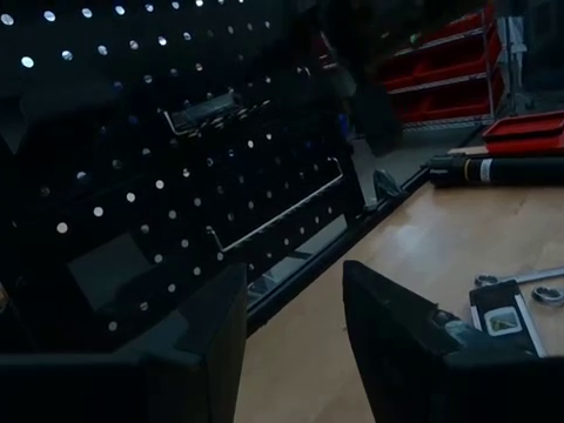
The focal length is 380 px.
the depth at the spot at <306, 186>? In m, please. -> ~0.506 m
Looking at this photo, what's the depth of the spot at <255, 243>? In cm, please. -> ~44.1 cm
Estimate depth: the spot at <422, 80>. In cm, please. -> ~310.3 cm
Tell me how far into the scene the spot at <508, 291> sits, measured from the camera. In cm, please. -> ~33.6 cm
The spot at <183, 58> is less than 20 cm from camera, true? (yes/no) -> no
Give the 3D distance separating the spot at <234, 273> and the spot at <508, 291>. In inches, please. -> ~12.7 in
